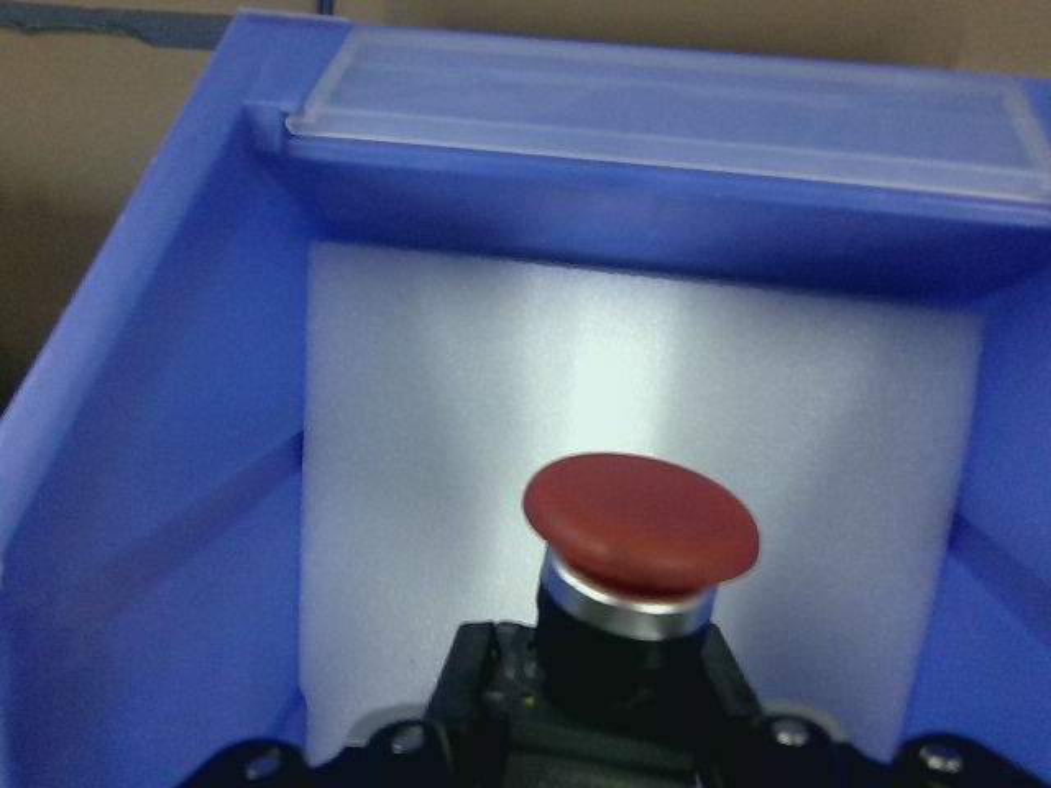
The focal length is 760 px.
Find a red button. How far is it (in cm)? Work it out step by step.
Pixel: (644, 526)
Endpoints: (527, 516), (758, 536)
Apparent size = √((758 - 527)² + (536 - 516)²) = 232 px
Actual size ≈ 4.1 cm
Depth = focal length × actual size / apparent size = 760 × 4.1 / 232 = 13.4 cm
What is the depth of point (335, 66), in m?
0.17
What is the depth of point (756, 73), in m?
0.17
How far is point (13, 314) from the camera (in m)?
0.25
